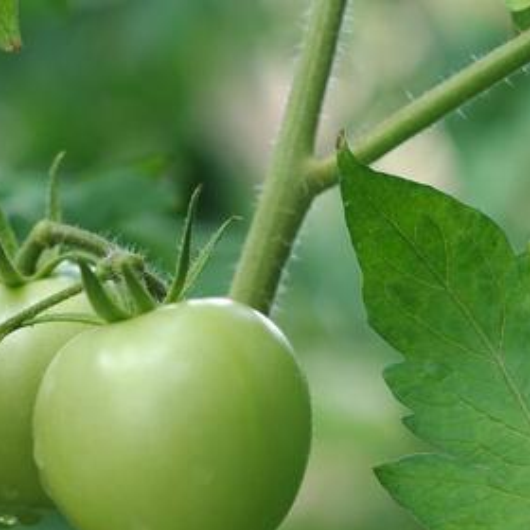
Input: How far away from the viewer does the unripe tomato fruit seen at x=175, y=434 sit?
Output: 22 in.
Input: Any idea how far the unripe tomato fruit seen at x=175, y=434 is from the point at x=513, y=390?
Output: 3 in.
Input: Find the depth of the tomato leaf seen at x=485, y=366.
Output: 22 in.
Input: 38 in: is the point at x=377, y=264 farther than that from the camera? Yes or no?
Output: No.
Input: please estimate depth for the point at x=496, y=286
Output: 22 in.
Input: At what distance from the camera does the point at x=513, y=390 appear?
Output: 22 in.
Input: Say the depth of the point at x=460, y=337.
Output: 22 in.
